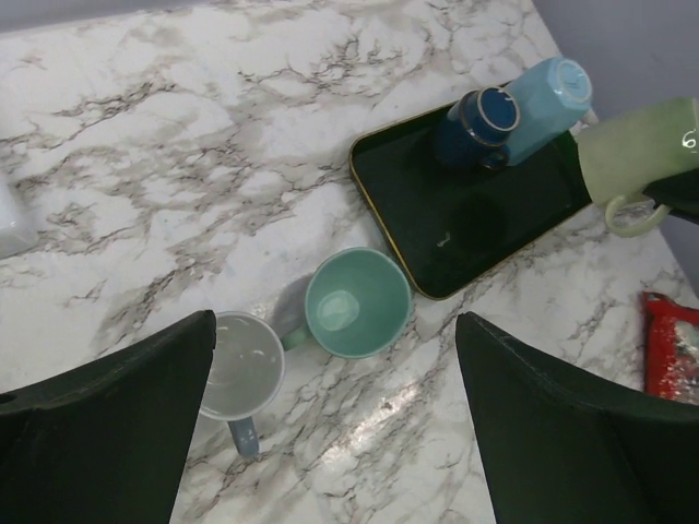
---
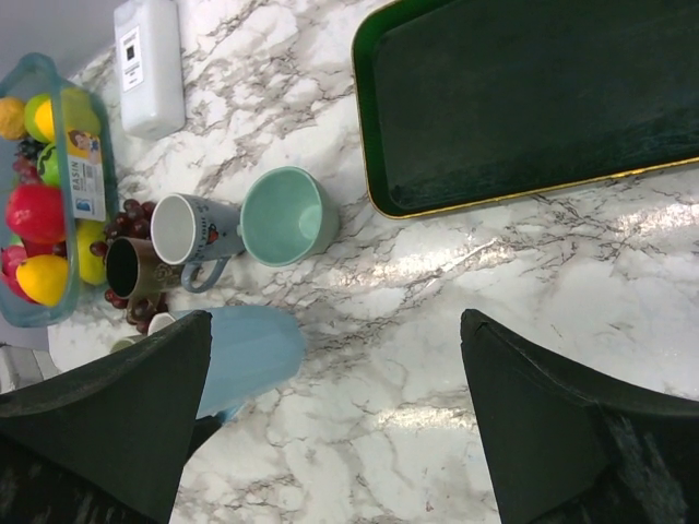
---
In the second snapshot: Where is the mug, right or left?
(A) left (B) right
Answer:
A
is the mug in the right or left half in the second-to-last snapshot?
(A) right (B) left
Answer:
A
